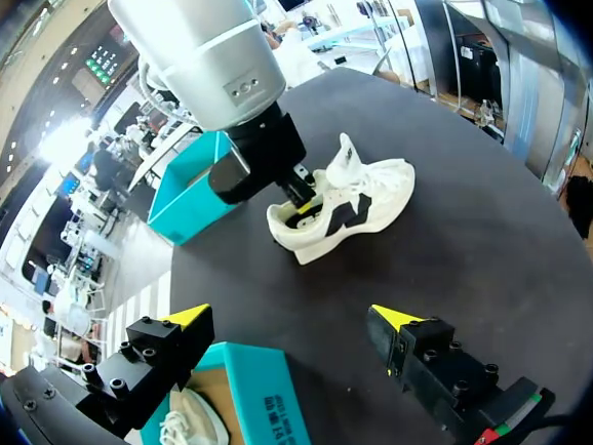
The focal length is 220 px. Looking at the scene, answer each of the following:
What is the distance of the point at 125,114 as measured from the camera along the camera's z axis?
4183 millimetres

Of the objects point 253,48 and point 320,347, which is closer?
point 253,48

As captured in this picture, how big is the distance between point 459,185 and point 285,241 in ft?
1.175

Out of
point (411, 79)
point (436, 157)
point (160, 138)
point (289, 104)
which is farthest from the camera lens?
point (160, 138)

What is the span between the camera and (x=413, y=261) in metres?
0.316

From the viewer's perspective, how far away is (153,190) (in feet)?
5.066

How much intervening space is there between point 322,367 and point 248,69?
38.6 centimetres

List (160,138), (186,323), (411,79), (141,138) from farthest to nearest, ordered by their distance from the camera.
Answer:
1. (141,138)
2. (160,138)
3. (411,79)
4. (186,323)

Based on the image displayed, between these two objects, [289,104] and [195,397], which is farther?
[289,104]

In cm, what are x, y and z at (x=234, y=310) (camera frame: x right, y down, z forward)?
(-13.1, 18.5, 41.9)

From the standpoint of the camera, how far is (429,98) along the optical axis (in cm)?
50.5

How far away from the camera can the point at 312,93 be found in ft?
2.726

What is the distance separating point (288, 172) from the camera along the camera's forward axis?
24.1 centimetres

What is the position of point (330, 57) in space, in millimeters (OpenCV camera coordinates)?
(710, -3313, 3408)

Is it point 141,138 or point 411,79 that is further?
point 141,138

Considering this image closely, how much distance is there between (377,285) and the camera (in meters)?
0.325

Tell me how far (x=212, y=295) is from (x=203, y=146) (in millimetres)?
610

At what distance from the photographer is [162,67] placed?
11.1cm

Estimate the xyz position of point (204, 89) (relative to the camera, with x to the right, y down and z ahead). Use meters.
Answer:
(-0.070, -0.103, 0.133)

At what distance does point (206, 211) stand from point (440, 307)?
599 millimetres

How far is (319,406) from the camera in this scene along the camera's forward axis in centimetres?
24.7

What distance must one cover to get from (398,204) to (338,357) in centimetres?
27.6

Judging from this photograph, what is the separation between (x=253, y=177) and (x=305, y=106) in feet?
2.320
